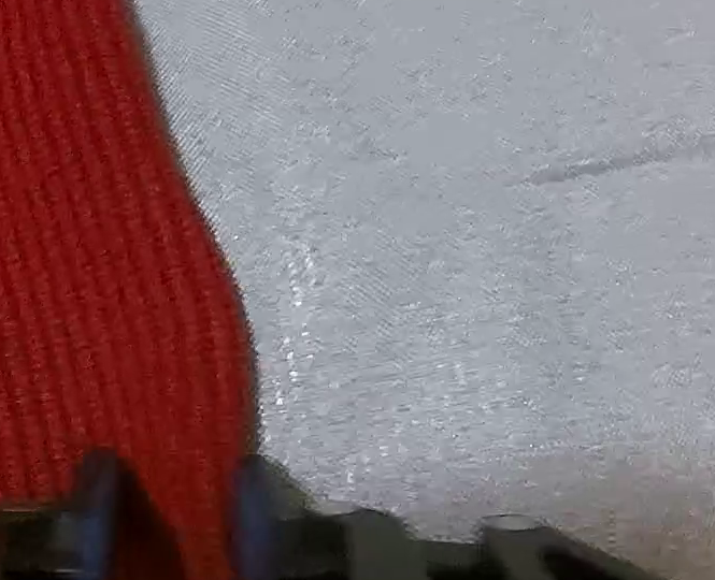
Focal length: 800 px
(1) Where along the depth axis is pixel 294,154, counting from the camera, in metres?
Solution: Somewhere near 0.184 metres.
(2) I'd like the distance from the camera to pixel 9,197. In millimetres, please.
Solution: That's 154 millimetres.
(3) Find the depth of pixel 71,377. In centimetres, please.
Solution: I'd estimate 14.1 centimetres.
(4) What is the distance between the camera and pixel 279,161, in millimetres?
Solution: Somewhere near 183 millimetres.
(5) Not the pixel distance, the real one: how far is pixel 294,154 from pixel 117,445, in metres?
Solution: ~0.080 metres
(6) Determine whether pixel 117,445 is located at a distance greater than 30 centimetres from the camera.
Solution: No
